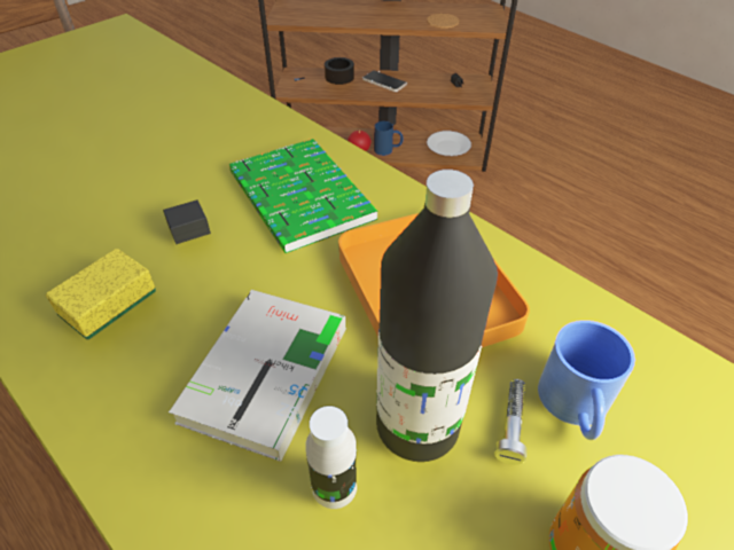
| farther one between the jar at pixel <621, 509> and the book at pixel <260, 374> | the book |
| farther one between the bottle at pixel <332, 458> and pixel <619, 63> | pixel <619, 63> |
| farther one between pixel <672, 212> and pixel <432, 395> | pixel <672, 212> |
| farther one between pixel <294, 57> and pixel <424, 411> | pixel <294, 57> |
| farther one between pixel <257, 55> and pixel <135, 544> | pixel <257, 55> |
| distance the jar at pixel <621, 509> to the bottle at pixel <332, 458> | 0.224 m |
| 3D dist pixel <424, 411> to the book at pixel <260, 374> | 0.200 m |
